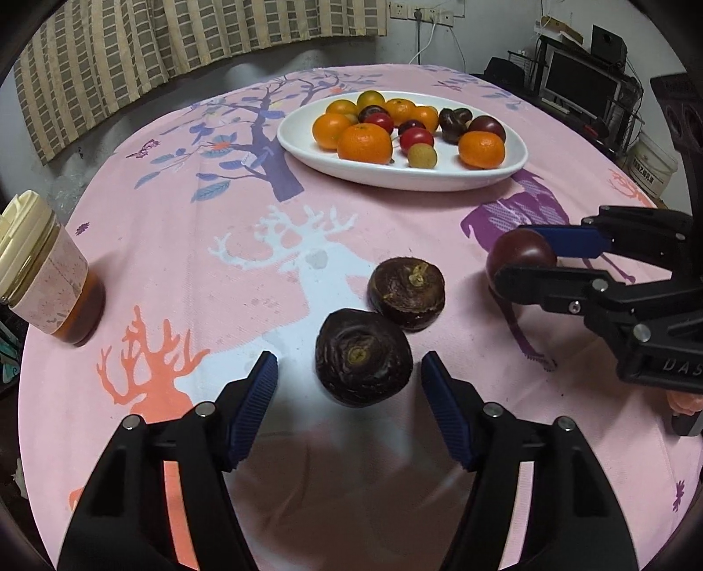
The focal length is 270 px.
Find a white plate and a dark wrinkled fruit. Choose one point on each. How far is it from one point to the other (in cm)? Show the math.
White plate: at (450, 175), depth ≈ 15.6 cm
Dark wrinkled fruit: at (362, 352), depth ≈ 11.3 cm
Gap in the image plane ≈ 11.7 cm
Depth gap = 15.6 − 11.3 = 4.3 cm
Distance = √(gap in the image plane² + depth gap²) = √(11.7² + 4.3²) = 12.5 cm
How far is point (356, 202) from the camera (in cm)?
19.5
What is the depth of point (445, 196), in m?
0.20
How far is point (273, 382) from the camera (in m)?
0.11
